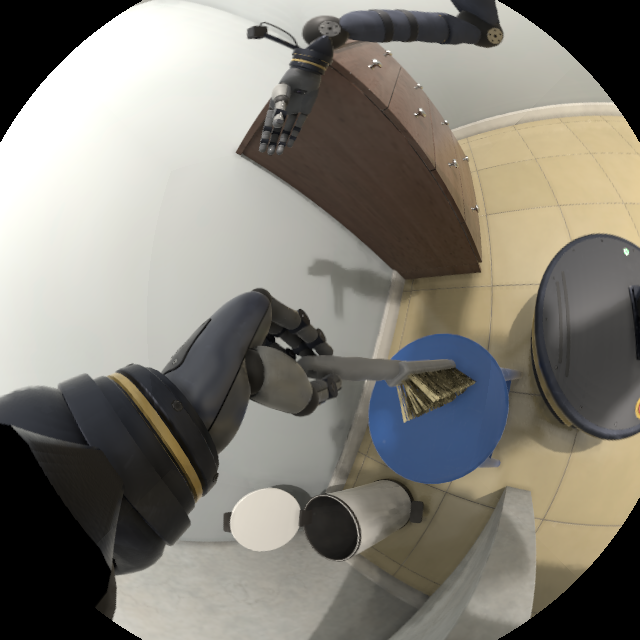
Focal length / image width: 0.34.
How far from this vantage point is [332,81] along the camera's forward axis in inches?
10.78

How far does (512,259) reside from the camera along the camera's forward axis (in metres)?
0.635

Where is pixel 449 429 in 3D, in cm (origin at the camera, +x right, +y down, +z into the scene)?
(22.3, 18.9, 30.1)

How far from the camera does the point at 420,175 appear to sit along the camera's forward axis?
1.531 ft

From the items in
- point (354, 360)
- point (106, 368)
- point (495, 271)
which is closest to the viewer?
point (354, 360)

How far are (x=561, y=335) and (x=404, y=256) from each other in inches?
27.23

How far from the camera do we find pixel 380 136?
0.394 m

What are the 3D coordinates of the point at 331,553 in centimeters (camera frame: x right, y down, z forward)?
(3.7, 74.9, 41.9)

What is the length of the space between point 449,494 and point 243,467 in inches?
28.45

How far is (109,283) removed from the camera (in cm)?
36.0

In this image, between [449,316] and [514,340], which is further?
[449,316]

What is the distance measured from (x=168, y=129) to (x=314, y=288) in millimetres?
757

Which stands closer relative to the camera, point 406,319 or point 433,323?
point 433,323

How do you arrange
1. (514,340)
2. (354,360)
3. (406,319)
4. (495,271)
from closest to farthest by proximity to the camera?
(354,360), (514,340), (495,271), (406,319)

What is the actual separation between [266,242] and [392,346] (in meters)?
0.710

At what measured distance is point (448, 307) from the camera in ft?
2.709

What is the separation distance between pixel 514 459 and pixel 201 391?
2.807 ft

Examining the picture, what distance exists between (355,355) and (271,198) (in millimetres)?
657

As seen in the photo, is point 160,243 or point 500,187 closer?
point 160,243

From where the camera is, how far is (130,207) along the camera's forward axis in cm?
37.2

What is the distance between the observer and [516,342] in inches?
21.79

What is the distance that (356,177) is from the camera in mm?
558

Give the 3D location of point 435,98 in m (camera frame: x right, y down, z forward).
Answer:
(0.777, -1.489, 0.786)
